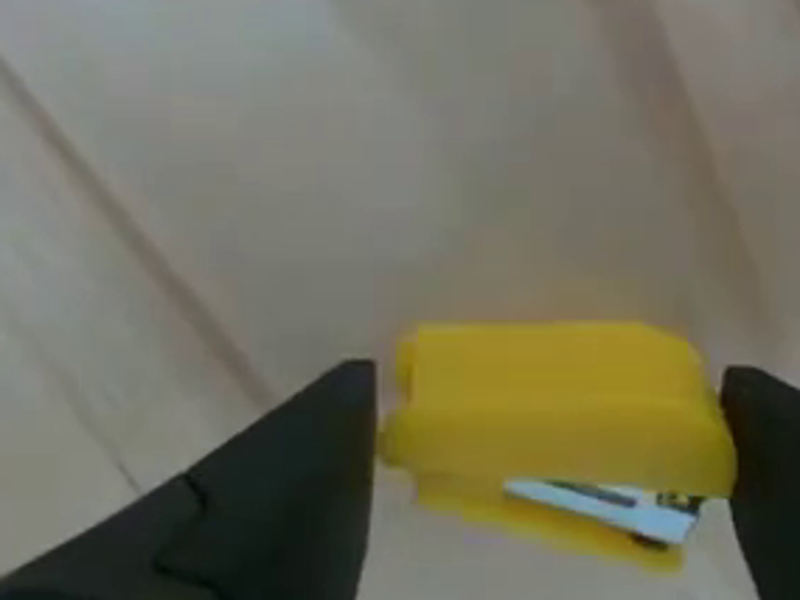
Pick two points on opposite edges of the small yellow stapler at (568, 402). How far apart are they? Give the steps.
Physical size ≈ 2.4 cm
Endpoints: (535, 537), (589, 322)
Size in the image = √((589 - 535)² + (537 - 322)²) = 222 px
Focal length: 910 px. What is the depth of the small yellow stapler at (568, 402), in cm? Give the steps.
Distance from the camera = focal length × physical size / size in the image = 910 × 2.4 / 222 = 9.8 cm
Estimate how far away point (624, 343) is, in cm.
10.0
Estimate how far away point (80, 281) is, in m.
0.104
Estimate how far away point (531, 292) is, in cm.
10.6
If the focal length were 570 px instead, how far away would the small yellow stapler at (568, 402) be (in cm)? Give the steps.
Distance from the camera = focal length × physical size / size in the image = 570 × 2.4 / 222 = 6.2 cm
